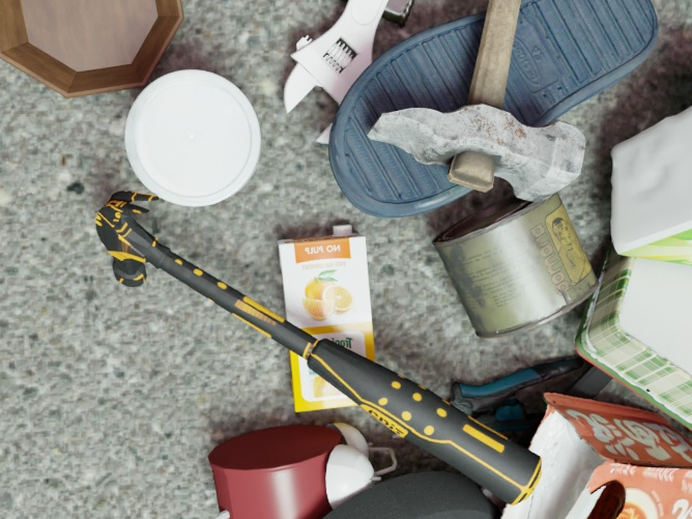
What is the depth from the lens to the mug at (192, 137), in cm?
60.6
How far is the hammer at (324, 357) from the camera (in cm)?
59.4
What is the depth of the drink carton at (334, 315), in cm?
66.3
